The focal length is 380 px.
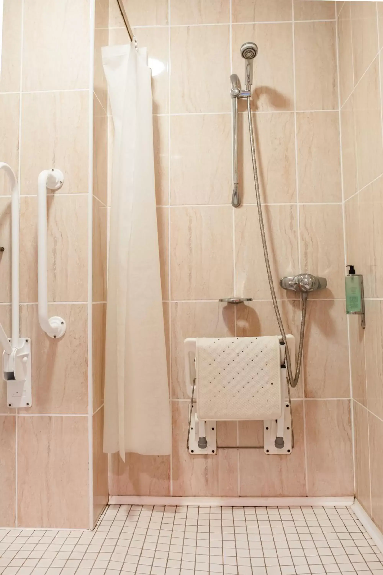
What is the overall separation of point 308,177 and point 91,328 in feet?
3.33

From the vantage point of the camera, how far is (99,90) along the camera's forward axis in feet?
4.69

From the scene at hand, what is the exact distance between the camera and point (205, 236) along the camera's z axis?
1.51 metres

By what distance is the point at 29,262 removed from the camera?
132cm

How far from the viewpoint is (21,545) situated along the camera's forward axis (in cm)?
120

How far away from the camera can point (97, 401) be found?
4.48 ft

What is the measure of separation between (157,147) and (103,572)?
1.45m

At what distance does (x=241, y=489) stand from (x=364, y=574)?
19.4 inches

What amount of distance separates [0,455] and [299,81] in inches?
70.2

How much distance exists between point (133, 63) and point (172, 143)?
0.31 metres

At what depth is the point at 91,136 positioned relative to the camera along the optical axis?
133cm

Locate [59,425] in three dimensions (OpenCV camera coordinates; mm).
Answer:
(-450, 470, 1293)

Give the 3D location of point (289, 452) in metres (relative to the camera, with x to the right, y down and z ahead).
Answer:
(0.37, 0.62, 1.42)

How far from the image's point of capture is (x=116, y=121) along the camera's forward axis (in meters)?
1.37

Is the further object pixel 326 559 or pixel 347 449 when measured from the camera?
pixel 347 449

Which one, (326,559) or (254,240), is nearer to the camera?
(326,559)

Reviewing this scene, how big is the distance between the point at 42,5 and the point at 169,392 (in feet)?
4.87

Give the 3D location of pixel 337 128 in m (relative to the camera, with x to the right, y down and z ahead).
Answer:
(0.58, -0.63, 1.51)

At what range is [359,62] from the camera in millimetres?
1314

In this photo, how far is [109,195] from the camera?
1549 mm
